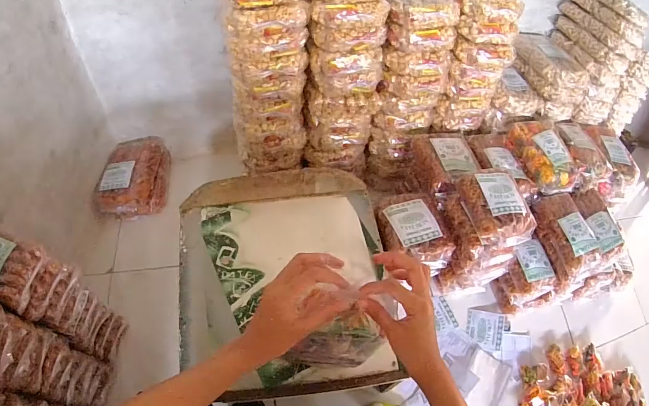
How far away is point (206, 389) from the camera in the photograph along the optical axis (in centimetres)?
32.1

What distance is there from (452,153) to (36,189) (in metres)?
0.95

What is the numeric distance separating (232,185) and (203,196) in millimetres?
63

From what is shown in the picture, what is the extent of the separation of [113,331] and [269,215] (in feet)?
1.41

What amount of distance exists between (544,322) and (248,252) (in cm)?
77.2

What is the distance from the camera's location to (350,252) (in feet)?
2.35

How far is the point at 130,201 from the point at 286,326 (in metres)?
0.72

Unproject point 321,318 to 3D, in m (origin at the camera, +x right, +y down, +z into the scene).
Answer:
(-0.001, 0.117, 0.375)

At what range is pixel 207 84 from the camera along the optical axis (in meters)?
0.97

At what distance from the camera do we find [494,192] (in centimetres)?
70.8

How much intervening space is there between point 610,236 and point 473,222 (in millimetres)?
414

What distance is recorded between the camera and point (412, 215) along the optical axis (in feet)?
2.52

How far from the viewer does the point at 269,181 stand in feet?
2.48

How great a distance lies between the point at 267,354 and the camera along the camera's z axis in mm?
361

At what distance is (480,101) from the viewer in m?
0.86

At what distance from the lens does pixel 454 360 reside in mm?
760

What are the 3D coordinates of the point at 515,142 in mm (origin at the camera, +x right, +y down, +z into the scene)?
(500, -166, 881)

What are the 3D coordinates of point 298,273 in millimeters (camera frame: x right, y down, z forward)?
(-27, 73, 386)
